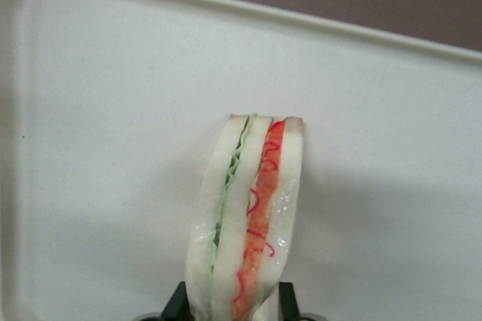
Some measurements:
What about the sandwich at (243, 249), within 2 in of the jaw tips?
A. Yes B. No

A

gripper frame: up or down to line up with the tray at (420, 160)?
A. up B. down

A

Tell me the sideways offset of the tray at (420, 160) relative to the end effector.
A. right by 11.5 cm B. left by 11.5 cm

A

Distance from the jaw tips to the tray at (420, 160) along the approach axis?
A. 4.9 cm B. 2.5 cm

A

